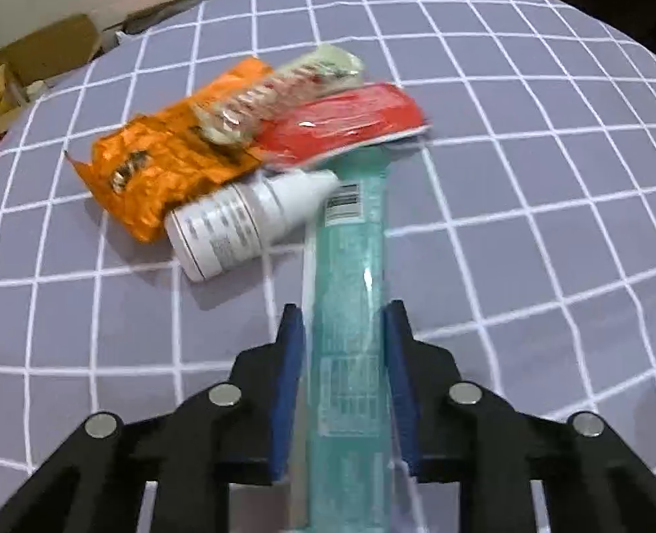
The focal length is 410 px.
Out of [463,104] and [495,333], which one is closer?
[495,333]

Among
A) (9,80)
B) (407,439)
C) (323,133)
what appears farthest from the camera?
(9,80)

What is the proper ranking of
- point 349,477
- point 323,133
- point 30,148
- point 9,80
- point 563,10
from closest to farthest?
point 349,477
point 323,133
point 30,148
point 563,10
point 9,80

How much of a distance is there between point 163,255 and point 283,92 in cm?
8.1

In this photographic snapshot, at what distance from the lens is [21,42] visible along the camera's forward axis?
0.746 meters

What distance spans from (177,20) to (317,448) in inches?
9.43

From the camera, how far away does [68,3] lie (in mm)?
724

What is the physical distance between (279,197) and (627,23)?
117.6cm

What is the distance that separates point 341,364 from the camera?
12.1 centimetres

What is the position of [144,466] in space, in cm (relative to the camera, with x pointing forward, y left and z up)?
(6.9, 3.6, -4.1)

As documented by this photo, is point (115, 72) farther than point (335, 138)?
Yes

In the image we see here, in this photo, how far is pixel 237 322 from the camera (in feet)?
0.435

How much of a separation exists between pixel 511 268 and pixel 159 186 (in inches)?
5.04

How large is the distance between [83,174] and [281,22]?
0.139 m

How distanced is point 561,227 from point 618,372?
61 mm

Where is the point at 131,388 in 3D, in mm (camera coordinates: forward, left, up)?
(124, 66, -43)

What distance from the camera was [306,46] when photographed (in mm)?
189

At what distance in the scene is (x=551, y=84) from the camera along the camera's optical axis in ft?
0.574

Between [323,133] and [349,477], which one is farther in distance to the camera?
[323,133]

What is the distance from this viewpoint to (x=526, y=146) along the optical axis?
0.158 metres

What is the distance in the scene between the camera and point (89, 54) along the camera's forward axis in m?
0.863

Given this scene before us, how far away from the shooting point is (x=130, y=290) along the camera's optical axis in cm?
13.8

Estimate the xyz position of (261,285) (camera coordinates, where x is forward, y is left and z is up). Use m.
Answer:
(0.138, 0.023, -0.007)
